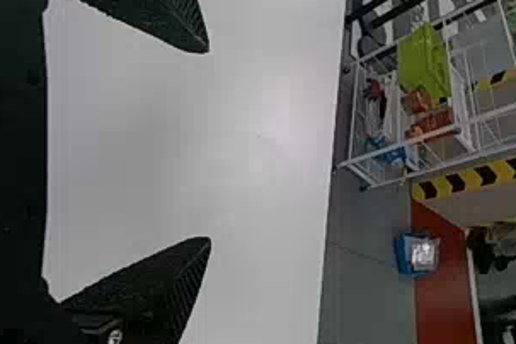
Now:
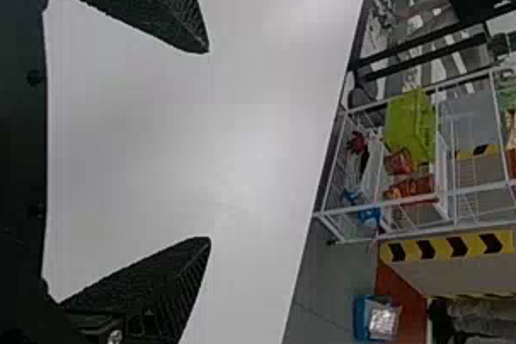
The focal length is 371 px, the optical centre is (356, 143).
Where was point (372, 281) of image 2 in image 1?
[407, 220]
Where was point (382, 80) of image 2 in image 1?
[389, 24]
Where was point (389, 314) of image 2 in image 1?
[428, 246]
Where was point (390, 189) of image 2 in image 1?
[412, 128]
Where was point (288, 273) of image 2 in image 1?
[320, 191]
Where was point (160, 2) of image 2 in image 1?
on the gripper
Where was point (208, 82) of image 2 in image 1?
[218, 30]
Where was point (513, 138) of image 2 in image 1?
out of view
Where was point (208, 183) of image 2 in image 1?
[236, 117]
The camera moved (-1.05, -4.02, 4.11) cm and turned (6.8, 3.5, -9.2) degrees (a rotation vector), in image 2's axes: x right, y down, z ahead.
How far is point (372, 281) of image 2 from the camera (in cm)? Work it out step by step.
In image 1: (407, 220)
Lens distortion: small
With the camera's turn undone = (407, 220) rotated by (-6.8, -3.5, 9.2) degrees = (369, 272)
Shift in y = 272 - 281 = -9 px, too small to triangulate
Estimated depth: about 216.8 cm
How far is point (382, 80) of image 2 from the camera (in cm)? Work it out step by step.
In image 1: (389, 24)
Lens distortion: small
With the camera's turn undone = (389, 24) rotated by (-6.8, -3.5, 9.2) degrees = (380, 76)
Shift in y = 76 - 80 = -4 px, too small to triangulate
Estimated depth: about 308.2 cm
